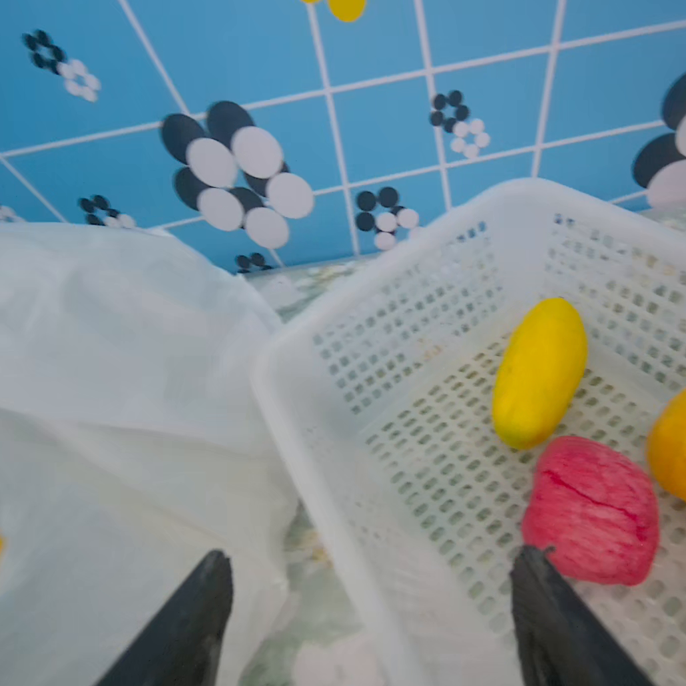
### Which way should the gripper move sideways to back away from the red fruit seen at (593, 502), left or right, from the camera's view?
left

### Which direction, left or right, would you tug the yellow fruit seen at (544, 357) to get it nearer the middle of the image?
left

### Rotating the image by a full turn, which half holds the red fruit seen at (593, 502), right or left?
right

